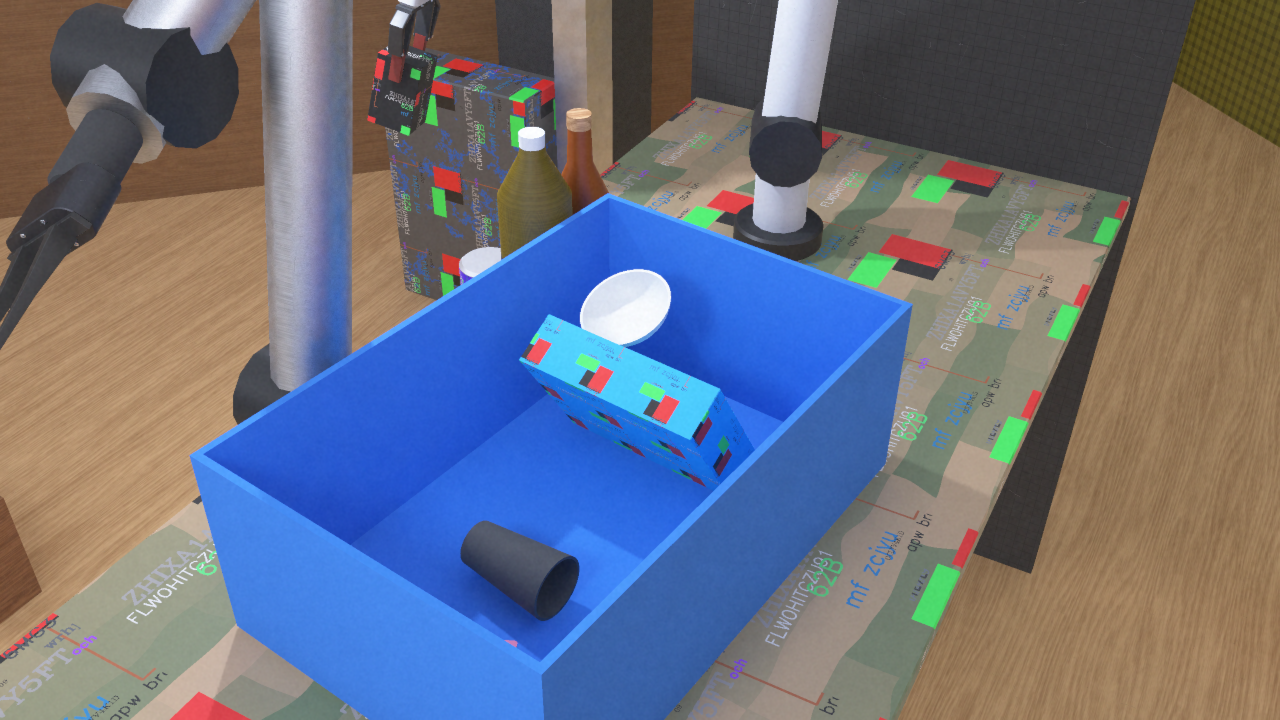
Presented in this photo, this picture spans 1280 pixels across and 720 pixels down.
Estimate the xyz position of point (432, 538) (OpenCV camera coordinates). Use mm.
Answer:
(-220, 189, 1273)

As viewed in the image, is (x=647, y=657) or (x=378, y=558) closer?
(x=647, y=657)

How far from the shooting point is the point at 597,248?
1450mm

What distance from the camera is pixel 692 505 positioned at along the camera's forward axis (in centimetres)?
131.7

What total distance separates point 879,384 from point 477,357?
17.23 inches

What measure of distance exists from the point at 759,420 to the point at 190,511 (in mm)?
653

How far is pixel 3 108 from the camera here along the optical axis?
10.973 ft

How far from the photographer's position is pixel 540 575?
1144 mm

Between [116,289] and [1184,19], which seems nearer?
[1184,19]

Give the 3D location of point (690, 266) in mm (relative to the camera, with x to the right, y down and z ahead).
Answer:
(59, -109, 1405)

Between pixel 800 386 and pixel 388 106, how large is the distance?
73.3cm

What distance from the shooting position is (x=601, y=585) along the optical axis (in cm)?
122.1

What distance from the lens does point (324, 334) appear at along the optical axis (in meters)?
1.20

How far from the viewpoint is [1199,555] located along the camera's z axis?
245.0 centimetres

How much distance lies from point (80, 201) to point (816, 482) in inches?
28.10

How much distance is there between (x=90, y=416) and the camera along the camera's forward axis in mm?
2782

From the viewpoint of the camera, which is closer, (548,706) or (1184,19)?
(548,706)

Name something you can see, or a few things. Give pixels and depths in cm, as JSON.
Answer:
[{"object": "bowl", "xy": [627, 307], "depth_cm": 135.2}]
